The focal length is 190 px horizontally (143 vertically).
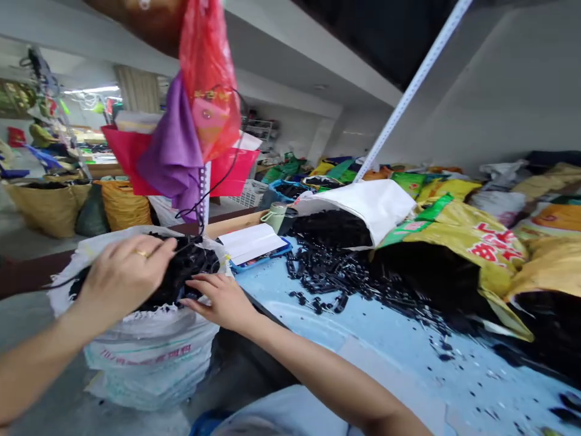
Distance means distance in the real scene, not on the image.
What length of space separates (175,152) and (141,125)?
0.128m

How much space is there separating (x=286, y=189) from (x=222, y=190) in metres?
0.664

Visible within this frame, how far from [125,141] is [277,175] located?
362.5 cm

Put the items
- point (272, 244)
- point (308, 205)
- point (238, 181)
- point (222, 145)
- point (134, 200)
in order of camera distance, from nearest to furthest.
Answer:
point (222, 145) → point (238, 181) → point (272, 244) → point (308, 205) → point (134, 200)

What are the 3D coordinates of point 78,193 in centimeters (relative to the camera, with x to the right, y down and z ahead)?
(-229.3, -35.5, 168.4)

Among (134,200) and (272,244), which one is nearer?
(272,244)

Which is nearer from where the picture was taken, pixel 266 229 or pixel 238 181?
pixel 238 181

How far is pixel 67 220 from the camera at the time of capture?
160.4 cm

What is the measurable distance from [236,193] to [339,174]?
249.2 centimetres

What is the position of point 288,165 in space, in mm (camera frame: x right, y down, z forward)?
(-48, -1375, 3904)

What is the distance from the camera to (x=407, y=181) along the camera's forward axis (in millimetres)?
2759

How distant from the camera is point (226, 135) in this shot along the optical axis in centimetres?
40.2

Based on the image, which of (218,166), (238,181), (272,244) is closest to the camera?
(218,166)

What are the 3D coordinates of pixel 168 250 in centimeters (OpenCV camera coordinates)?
(-15.1, 5.3, 21.5)

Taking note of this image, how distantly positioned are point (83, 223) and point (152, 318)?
2.568m

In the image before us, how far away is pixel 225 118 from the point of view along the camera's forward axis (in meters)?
0.357

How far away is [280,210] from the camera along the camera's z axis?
77.3 centimetres

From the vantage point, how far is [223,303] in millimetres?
278

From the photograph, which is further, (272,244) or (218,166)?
(272,244)

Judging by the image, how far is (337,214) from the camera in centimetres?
110.4

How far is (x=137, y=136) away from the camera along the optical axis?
33.5cm

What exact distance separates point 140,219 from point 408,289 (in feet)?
7.719

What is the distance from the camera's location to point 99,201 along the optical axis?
5.621 ft
